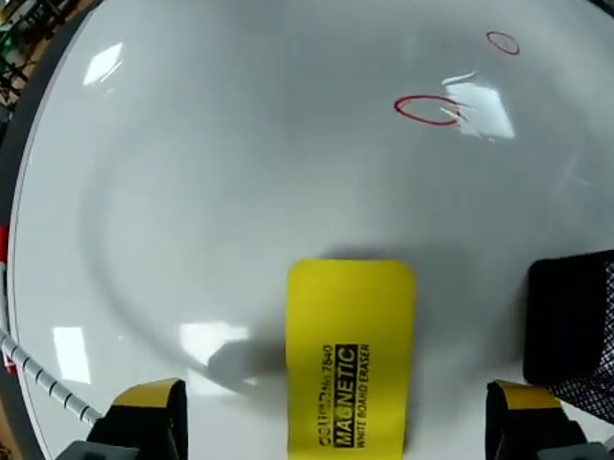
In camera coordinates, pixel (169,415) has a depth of 62 mm.
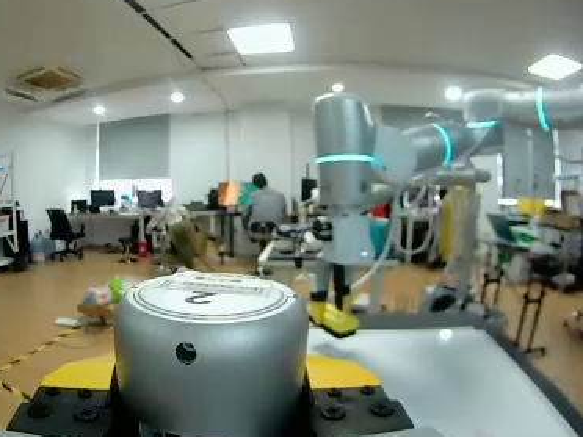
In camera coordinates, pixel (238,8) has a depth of 2404 mm.
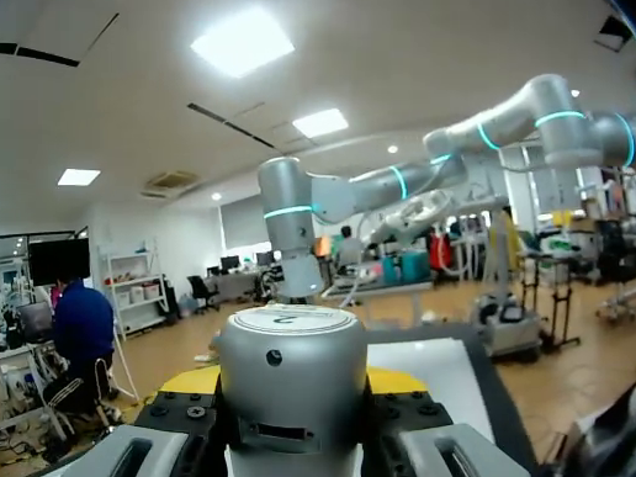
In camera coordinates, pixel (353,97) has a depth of 2688 mm.
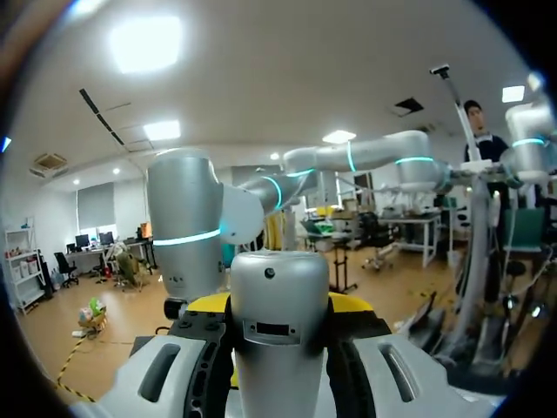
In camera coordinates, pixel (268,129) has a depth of 3213 mm.
